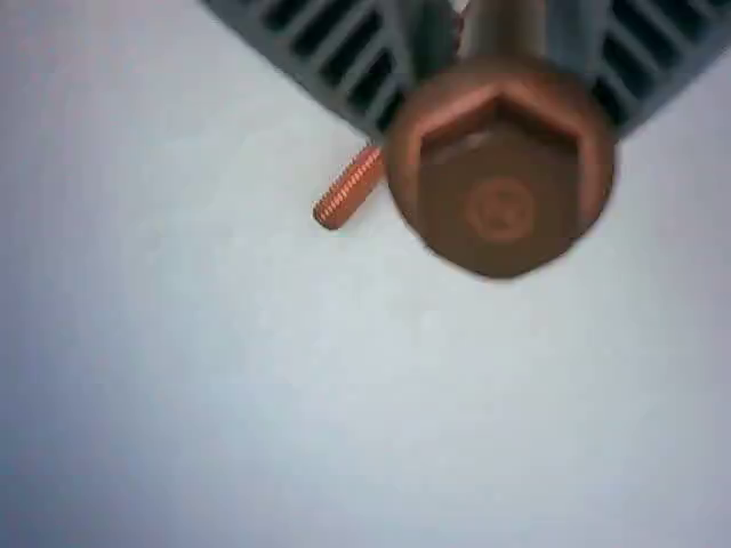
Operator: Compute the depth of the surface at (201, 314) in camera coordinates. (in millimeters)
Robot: 318
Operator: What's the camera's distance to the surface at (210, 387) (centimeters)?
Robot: 30.4
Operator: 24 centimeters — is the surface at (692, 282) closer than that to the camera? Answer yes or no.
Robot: no
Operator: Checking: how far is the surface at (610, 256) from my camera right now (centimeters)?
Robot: 31.8
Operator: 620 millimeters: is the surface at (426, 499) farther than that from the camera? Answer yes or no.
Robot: no
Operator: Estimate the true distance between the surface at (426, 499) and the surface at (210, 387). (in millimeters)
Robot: 136
